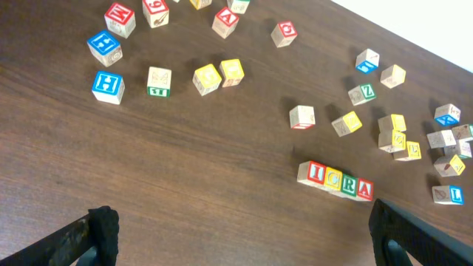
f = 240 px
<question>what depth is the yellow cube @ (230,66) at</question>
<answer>37.0cm</answer>
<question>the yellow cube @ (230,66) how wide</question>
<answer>3.2cm</answer>
